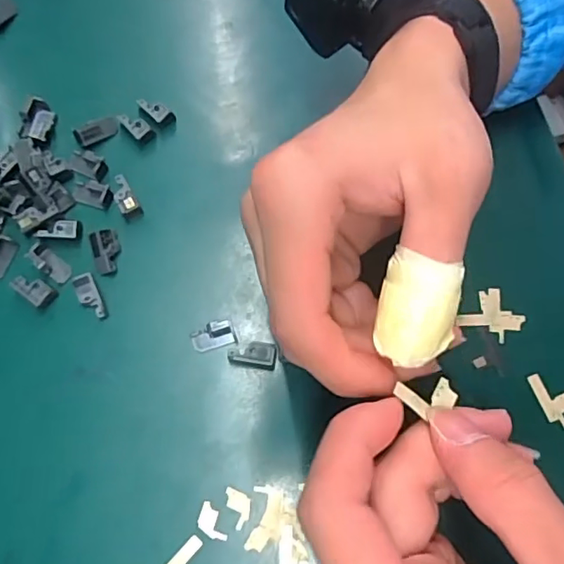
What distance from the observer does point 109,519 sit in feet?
0.785

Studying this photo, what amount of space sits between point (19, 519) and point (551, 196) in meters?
0.299

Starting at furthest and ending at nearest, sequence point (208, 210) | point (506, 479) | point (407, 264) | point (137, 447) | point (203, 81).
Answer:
point (203, 81) > point (208, 210) > point (137, 447) > point (407, 264) > point (506, 479)

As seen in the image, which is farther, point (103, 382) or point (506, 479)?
point (103, 382)

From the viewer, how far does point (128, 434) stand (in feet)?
0.820

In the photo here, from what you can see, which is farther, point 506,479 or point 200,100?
point 200,100

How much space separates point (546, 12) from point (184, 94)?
0.186 metres

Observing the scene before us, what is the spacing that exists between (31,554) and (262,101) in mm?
249

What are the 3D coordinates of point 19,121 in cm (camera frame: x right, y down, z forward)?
(-14.3, -8.8, 29.8)

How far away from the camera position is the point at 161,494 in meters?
0.242

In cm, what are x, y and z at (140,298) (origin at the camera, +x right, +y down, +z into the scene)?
(-7.1, 0.8, 27.1)

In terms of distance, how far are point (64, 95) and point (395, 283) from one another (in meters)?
0.229

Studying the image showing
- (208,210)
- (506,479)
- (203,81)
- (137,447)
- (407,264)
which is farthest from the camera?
(203,81)

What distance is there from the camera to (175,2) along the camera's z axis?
0.329 m

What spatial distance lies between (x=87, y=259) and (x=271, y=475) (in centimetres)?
13.9

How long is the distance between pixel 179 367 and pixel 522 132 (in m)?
0.219

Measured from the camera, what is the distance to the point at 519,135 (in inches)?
11.53

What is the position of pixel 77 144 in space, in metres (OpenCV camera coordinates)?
(-0.111, -0.074, 0.294)

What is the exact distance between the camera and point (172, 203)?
0.935 feet

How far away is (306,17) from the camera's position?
0.789 ft

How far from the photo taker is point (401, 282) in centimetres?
17.0

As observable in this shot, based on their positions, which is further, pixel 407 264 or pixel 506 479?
pixel 407 264

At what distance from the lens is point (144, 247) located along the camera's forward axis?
0.912ft
